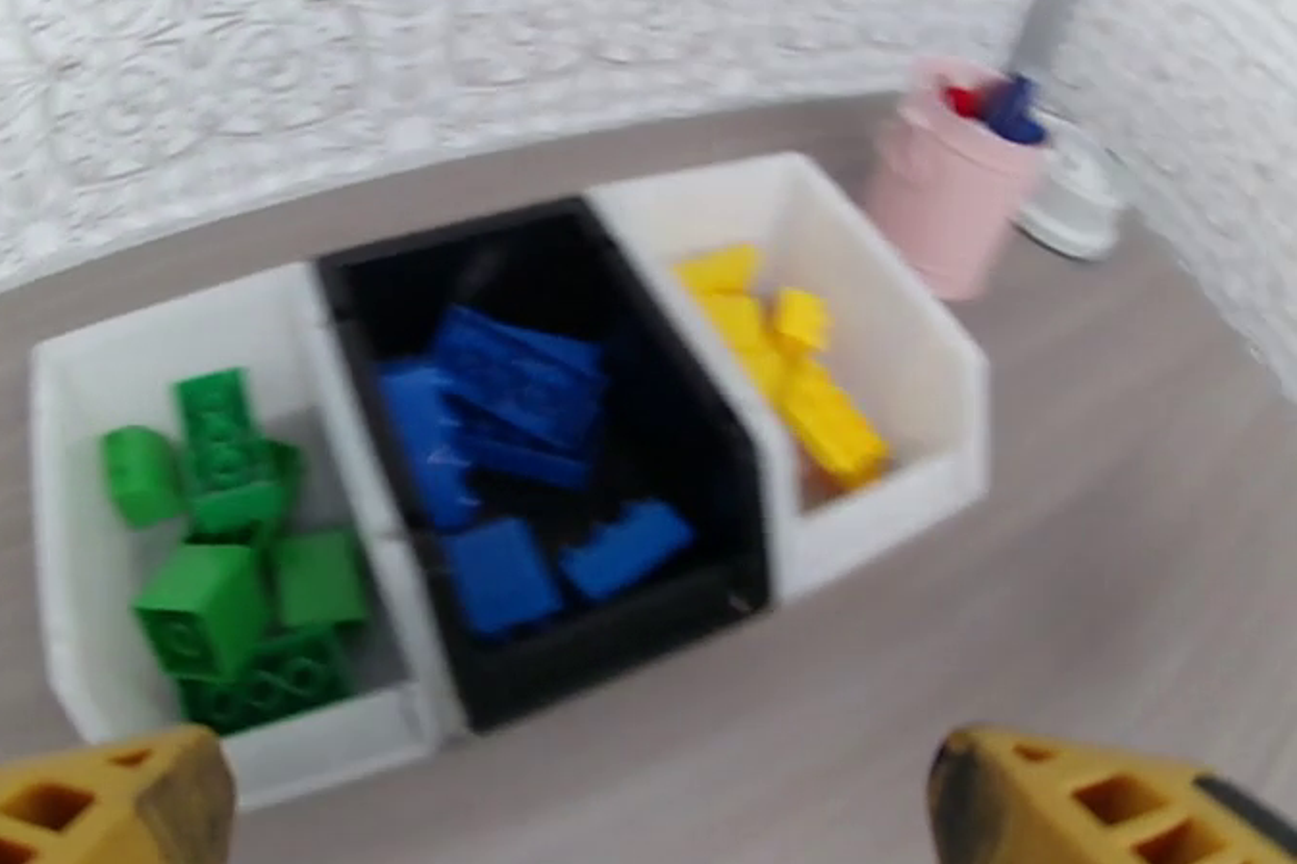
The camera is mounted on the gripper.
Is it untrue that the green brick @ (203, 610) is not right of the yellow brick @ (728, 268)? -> No
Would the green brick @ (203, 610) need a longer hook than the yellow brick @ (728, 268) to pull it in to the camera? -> No
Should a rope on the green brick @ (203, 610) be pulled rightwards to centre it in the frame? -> Yes
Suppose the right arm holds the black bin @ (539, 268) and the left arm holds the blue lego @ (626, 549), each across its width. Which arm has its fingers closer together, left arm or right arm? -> Left arm
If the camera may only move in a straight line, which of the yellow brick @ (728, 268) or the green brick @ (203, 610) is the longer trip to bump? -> The yellow brick
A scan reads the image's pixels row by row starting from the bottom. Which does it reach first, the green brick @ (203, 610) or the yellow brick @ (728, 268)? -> The green brick
